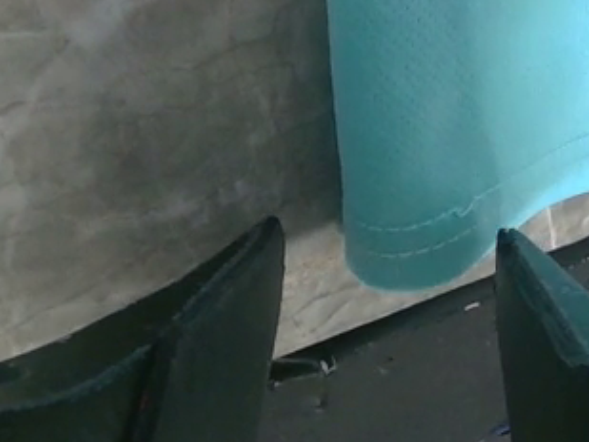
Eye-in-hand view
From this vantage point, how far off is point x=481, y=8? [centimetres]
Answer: 12.2 cm
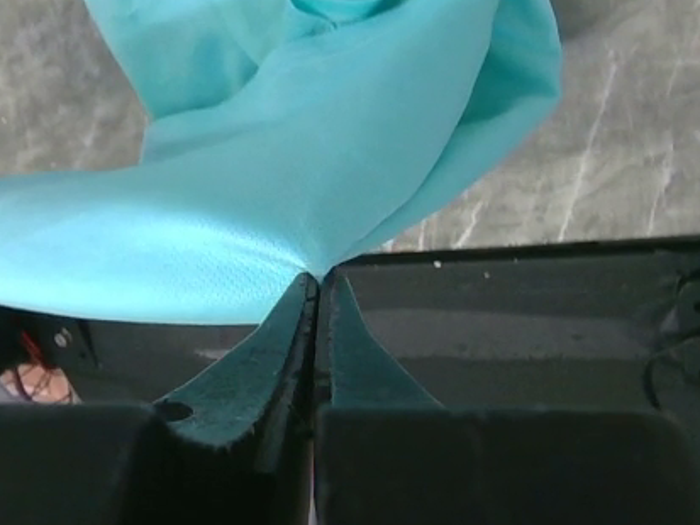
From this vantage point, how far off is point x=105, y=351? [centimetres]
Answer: 51.7 cm
